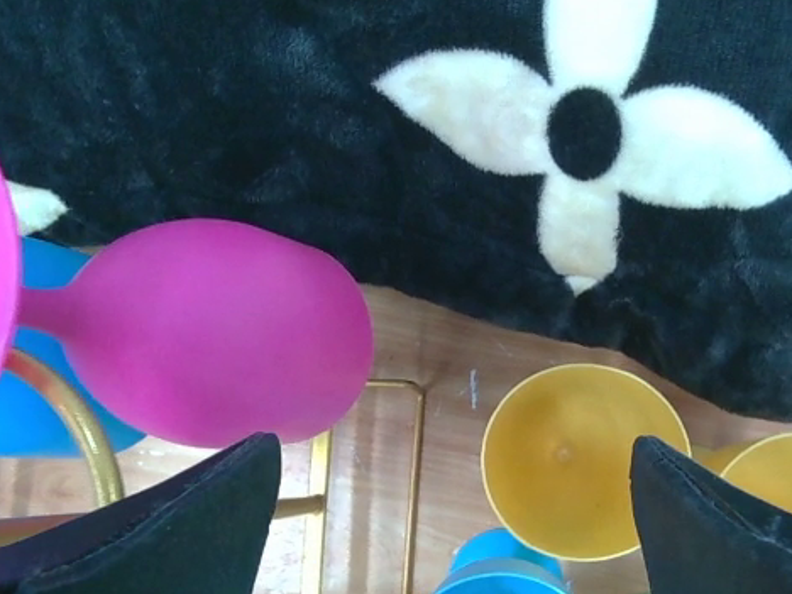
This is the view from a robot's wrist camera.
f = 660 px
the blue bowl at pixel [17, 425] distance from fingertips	18.2 cm
